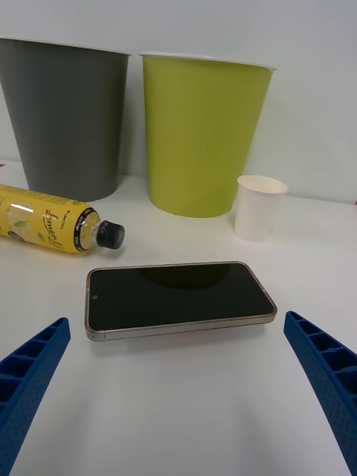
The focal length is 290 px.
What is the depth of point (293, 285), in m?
0.353
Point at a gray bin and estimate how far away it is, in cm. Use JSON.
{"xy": [66, 120], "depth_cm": 42.0}
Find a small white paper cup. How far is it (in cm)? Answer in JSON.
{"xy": [258, 204], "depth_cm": 39.8}
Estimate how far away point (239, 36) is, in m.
0.495
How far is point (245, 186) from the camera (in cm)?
39.7
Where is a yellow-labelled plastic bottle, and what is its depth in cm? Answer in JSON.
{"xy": [52, 222], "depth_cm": 32.9}
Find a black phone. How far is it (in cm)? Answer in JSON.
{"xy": [113, 303], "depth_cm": 24.2}
